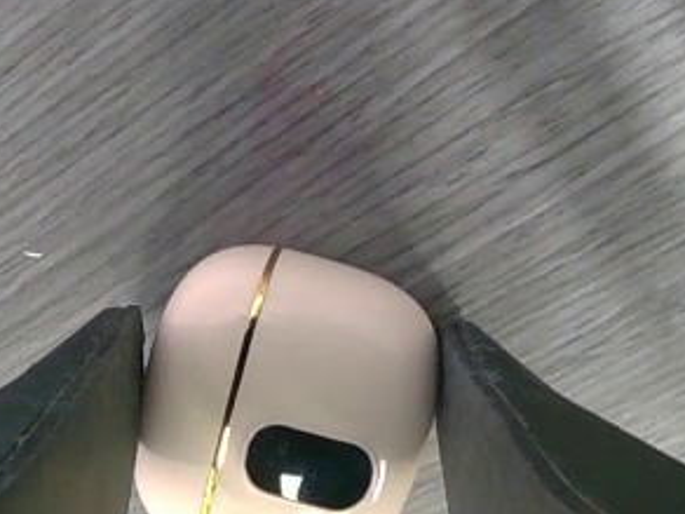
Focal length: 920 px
Quick one: depth of pixel x=242, y=501 (centimetres)? Tell me briefly. It's about 13.6 cm away.
Depth-wise, which is further back, pixel x=31, y=116 or pixel x=552, y=501? Tell me briefly. Pixel x=31, y=116 sits farther back.
Find out if pixel x=362, y=388 is farther than 30 cm from the camera
True or false? False.
